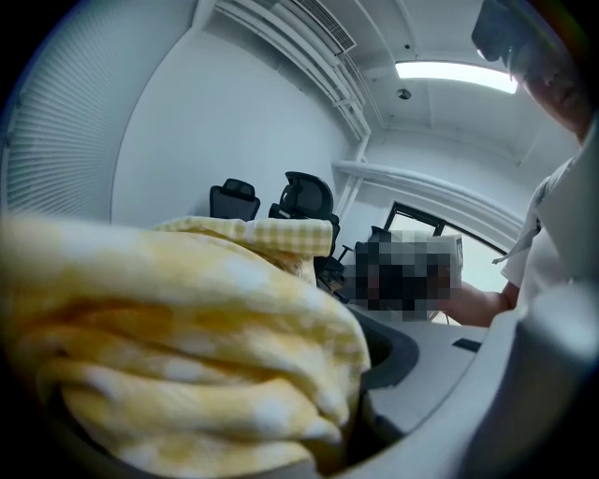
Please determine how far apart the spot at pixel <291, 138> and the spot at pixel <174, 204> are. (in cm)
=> 175.3 cm
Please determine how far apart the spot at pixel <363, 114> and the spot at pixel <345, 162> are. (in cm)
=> 115.8 cm
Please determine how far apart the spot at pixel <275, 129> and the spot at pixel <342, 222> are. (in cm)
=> 191.6 cm
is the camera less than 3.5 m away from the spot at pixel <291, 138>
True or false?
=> true
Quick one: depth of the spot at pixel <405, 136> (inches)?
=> It's 75.6 in away.
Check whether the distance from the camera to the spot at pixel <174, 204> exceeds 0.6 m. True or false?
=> true
